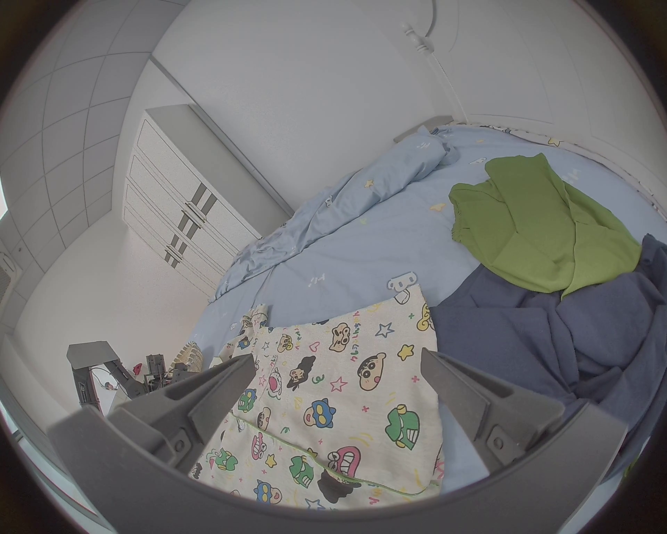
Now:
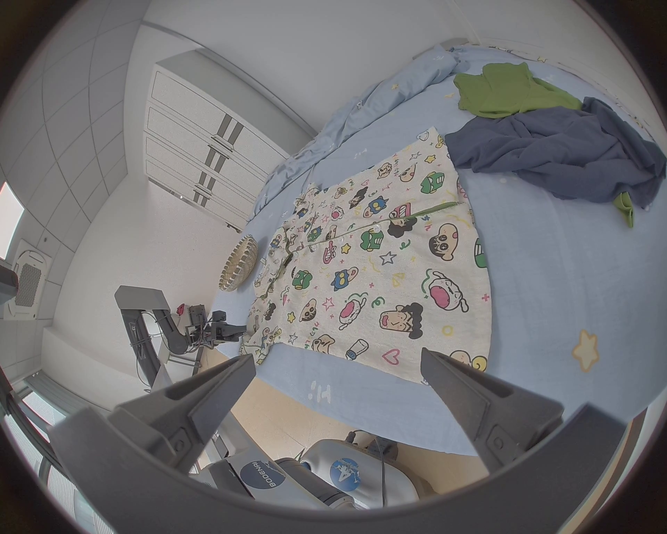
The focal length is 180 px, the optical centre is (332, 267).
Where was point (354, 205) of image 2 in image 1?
[294, 384]
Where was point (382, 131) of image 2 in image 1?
[347, 249]
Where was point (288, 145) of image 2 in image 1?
[261, 224]
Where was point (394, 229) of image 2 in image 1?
[324, 479]
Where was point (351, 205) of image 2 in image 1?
[291, 383]
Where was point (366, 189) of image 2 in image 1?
[312, 361]
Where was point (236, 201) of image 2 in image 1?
[205, 271]
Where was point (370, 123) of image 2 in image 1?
[338, 228]
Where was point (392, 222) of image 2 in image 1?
[324, 466]
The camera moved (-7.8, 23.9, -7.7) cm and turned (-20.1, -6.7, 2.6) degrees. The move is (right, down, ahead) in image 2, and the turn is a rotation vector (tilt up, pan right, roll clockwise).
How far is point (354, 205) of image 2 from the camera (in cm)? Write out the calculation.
In image 1: (294, 384)
Lens distortion: too large to triangulate
Depth by eye ≈ 40.4 cm
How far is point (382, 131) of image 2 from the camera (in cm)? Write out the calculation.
In image 1: (347, 249)
Lens distortion: too large to triangulate
Depth by eye ≈ 49.1 cm
